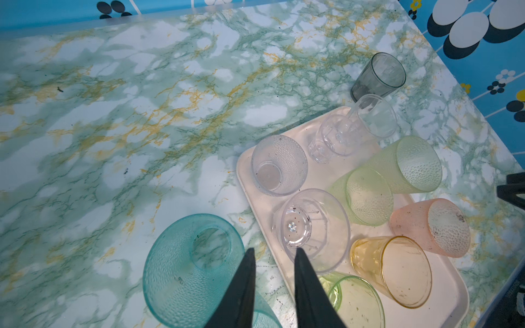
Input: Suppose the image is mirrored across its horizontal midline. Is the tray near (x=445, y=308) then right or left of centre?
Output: right
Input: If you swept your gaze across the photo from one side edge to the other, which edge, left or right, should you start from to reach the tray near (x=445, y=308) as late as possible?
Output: left
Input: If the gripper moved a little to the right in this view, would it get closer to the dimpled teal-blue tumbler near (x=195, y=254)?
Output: no
